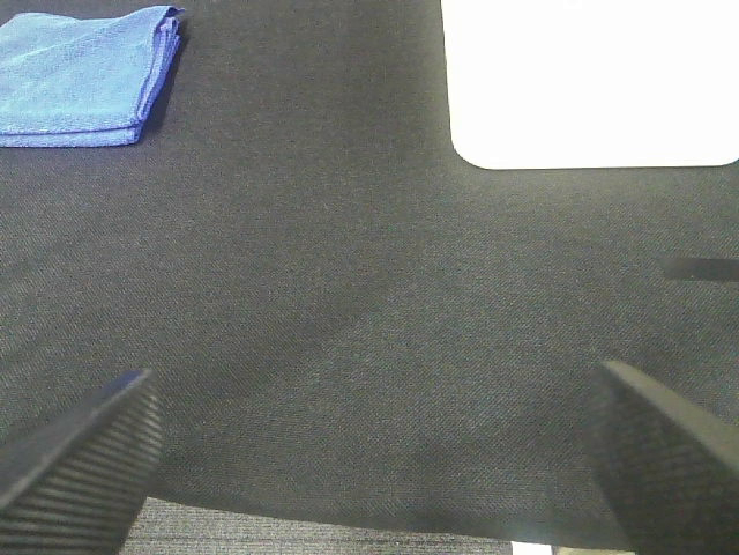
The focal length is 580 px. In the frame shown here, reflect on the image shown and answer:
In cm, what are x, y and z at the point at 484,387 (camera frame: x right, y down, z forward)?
(6.9, 7.8, 34.8)

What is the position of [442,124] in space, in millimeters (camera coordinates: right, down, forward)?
(60, -109, 472)

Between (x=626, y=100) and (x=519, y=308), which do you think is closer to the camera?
(x=519, y=308)

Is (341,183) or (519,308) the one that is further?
(341,183)

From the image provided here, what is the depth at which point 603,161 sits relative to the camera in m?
0.440

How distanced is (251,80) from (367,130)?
12.0 centimetres

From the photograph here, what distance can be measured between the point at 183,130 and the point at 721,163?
1.373 ft

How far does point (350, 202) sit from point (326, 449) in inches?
7.08

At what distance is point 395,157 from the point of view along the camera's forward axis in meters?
0.453

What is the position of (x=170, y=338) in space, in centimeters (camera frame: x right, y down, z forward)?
(-12.7, 5.1, 37.1)

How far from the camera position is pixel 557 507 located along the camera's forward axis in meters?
0.311

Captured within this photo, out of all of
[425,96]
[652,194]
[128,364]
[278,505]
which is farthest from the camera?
[425,96]

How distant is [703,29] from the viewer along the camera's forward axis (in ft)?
1.673

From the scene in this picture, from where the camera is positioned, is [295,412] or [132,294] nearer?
[295,412]

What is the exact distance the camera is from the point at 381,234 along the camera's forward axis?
41.3cm

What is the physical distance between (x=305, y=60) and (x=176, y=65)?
0.116 meters

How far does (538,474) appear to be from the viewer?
32.0 centimetres

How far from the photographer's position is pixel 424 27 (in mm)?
543

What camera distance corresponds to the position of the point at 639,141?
44.8cm

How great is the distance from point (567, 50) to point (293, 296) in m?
0.323

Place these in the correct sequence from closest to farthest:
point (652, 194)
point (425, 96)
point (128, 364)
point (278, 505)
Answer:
point (278, 505), point (128, 364), point (652, 194), point (425, 96)

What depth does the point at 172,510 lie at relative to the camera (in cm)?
31.7

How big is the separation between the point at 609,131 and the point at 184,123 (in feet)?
1.119
